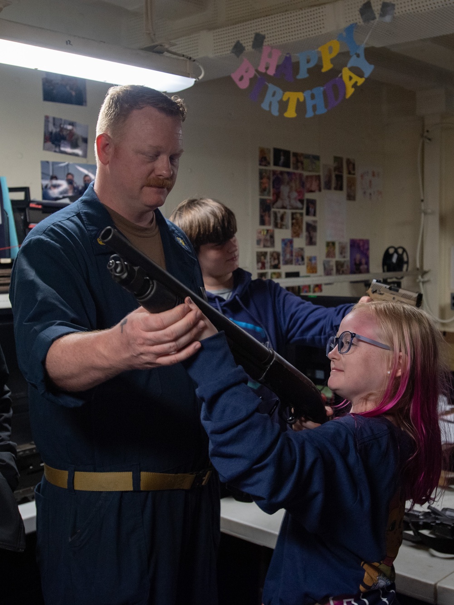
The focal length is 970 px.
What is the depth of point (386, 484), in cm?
199.1
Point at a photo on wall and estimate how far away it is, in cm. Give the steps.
Position in the image: (65, 179)
Edges: (41, 183), (96, 174)
Size in pixels = sqrt((96 - 41)**2 + (183 - 174)**2) = 56 px
Physical size ~ 20.8 cm
Distance = focal length * physical size / size in pixels = 970 * 20.8 / 56 = 360.3 cm
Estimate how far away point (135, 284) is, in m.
1.79
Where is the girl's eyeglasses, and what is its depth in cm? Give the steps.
Position in the image: (347, 342)
Edges: (328, 342), (390, 346)
Size in pixels = sqrt((390 - 328)**2 + (346 - 342)**2) = 62 px
Physical size ~ 13.6 cm
Distance = focal length * physical size / size in pixels = 970 * 13.6 / 62 = 212.8 cm
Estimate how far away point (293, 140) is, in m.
4.81
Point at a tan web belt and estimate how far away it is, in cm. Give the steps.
Position in the image: (126, 479)
Edges: (45, 477), (208, 481)
Size in pixels = sqrt((208 - 45)**2 + (481 - 477)**2) = 163 px
Physical size ~ 36.4 cm
Distance = focal length * physical size / size in pixels = 970 * 36.4 / 163 = 216.6 cm
